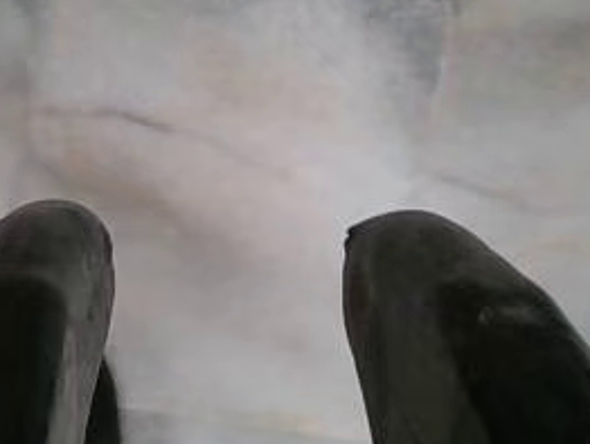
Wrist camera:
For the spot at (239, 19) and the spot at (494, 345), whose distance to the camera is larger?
The spot at (239, 19)
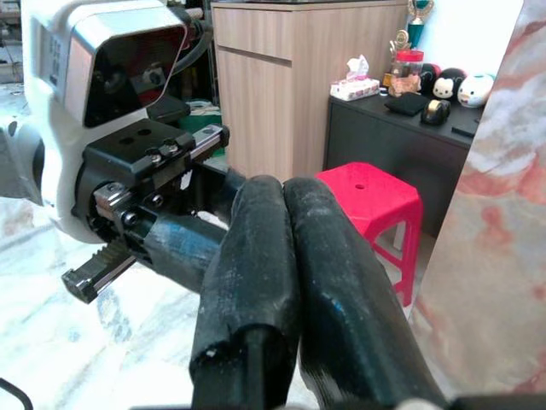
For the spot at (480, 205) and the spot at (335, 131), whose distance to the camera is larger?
The spot at (335, 131)
